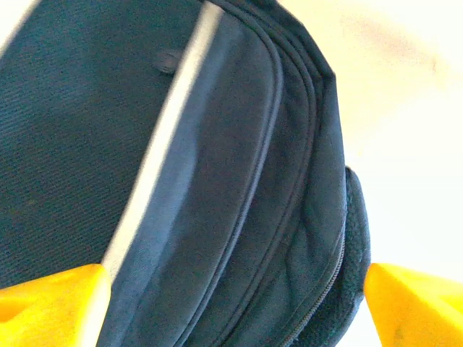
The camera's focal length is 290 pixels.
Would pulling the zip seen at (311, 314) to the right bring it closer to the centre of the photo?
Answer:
No
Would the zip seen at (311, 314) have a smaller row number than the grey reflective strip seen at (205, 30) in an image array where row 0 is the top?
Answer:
No
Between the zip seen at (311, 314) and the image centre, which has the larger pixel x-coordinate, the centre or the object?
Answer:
The object
